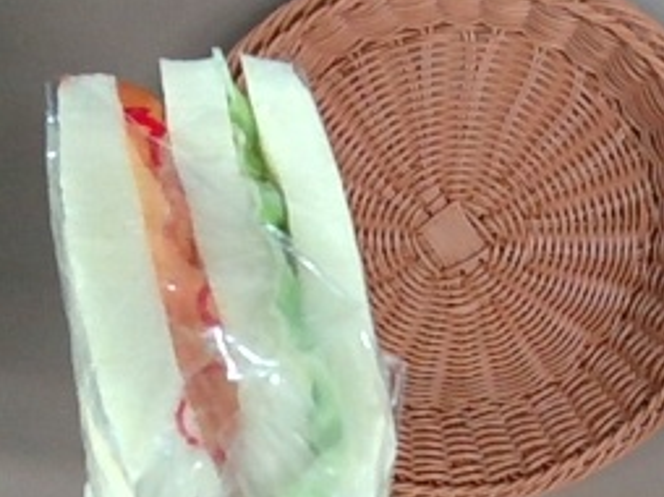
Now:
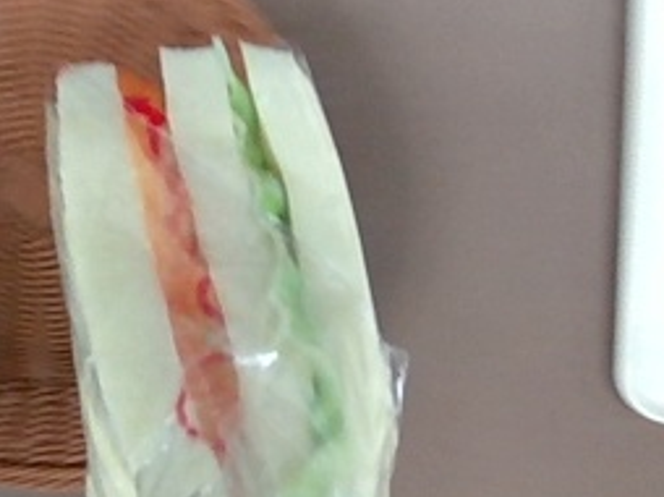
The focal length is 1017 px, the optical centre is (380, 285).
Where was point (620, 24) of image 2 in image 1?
out of view
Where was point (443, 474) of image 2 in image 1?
out of view
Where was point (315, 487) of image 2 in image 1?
moved
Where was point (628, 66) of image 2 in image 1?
out of view
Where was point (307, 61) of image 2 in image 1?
out of view
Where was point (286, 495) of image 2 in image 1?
moved
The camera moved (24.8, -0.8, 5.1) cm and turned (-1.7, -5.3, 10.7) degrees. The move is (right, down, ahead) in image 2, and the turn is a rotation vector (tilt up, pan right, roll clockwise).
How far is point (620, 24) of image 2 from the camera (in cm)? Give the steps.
In image 1: out of view, so can't triangulate
Depth by eye ≈ 46.0 cm
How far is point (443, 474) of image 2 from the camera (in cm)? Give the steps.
In image 1: out of view, so can't triangulate
Depth by eye ≈ 56.8 cm
